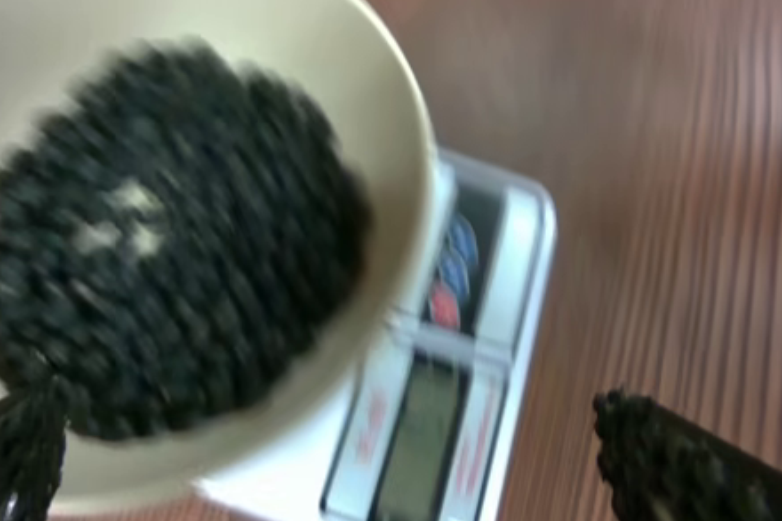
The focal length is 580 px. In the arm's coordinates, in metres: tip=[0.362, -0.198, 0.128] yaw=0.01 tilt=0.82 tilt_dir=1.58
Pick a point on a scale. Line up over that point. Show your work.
Scale: pixel (391, 463)
Going straight down, the gripper lands at: (341, 428)
Error right in the picture: about 0.018 m
Error up in the picture: about -0.011 m
Picture right, in the arm's axes = (cos(yaw), sin(yaw)) = (cos(0.01), sin(0.01)) = (1.000, 0.010)
Picture up, in the arm's axes = (-sin(yaw), cos(yaw)) = (-0.010, 1.000)
Move = error right * picture right + error up * picture up = 0.018 * (1.000, 0.010) + (-0.011) * (-0.010, 1.000) = (0.018, -0.011) m
Goal = tip + move = (0.362, -0.198) + (0.018, -0.011) = (0.380, -0.209) m
Length of the move = sqrt(0.018^2 + (-0.011)^2) = 0.021 m
Lined up before the move (within 0.02 m)? 0.021 >= 0.02, so no
